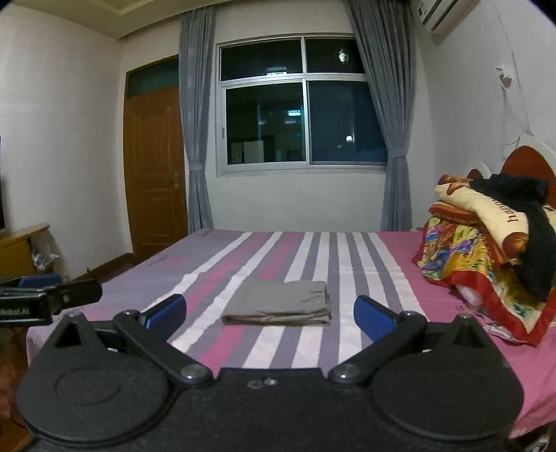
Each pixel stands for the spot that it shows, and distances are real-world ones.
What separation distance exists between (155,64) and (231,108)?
1.194 metres

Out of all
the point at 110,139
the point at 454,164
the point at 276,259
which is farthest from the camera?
the point at 110,139

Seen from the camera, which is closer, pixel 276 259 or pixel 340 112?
pixel 276 259

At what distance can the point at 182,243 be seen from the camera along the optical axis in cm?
148.2

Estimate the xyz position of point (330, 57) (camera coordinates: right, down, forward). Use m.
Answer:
(0.568, -1.779, 2.026)

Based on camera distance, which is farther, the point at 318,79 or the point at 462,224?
the point at 318,79

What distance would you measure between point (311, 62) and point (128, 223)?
2.666m

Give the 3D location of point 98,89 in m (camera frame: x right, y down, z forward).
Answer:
(-1.946, -1.663, 2.028)

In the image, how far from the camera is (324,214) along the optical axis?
232.9 centimetres

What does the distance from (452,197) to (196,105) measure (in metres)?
2.224

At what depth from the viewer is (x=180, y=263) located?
1157mm

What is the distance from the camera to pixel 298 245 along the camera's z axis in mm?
1383

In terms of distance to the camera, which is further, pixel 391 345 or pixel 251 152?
pixel 251 152

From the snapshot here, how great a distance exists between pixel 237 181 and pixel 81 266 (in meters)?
1.835

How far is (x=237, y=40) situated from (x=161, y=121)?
1.191 meters

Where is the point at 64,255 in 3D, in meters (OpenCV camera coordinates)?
(-1.981, 0.158, 1.859)

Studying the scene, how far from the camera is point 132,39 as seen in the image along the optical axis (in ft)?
7.088

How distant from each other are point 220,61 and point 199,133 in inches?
34.79

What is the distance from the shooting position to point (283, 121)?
2.280m

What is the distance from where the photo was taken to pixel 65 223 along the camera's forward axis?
6.140 feet

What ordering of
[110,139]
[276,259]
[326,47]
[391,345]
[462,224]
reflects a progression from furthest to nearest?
[110,139], [326,47], [276,259], [462,224], [391,345]

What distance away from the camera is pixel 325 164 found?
7.485ft

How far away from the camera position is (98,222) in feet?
7.643
